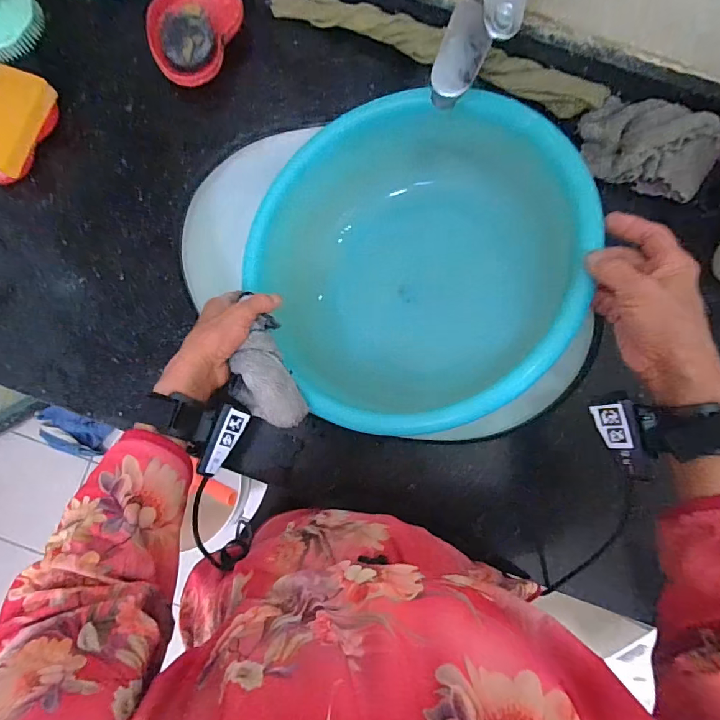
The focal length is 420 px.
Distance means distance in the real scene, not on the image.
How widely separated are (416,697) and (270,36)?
636 mm

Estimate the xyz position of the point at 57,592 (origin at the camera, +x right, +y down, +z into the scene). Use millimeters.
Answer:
(-195, 149, 258)

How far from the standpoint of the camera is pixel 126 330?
469mm

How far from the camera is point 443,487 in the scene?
47.3cm

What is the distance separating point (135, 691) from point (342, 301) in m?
0.437

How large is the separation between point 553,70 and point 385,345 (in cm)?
36.0

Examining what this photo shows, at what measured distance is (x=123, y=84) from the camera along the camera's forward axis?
0.482 meters

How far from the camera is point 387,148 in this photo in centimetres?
49.1

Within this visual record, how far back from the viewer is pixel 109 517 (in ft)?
0.972

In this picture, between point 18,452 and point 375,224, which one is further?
point 18,452

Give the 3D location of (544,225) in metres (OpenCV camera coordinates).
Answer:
(0.199, -0.147, 0.471)

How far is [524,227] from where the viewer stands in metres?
0.485

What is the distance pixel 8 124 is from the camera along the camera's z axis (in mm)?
437

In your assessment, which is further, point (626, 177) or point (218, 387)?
point (626, 177)

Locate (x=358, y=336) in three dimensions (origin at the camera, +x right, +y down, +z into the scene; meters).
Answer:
(-0.005, -0.032, 0.567)

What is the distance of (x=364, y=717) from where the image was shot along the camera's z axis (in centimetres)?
18.7

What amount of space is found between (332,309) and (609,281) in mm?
315

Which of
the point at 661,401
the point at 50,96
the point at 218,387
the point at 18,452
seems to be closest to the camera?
the point at 661,401

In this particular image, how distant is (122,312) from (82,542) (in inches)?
10.82

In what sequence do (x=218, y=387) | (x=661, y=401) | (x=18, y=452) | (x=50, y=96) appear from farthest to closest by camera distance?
(x=18, y=452)
(x=50, y=96)
(x=218, y=387)
(x=661, y=401)

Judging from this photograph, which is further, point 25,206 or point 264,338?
point 25,206

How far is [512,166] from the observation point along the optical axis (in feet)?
1.528

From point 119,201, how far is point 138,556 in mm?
393
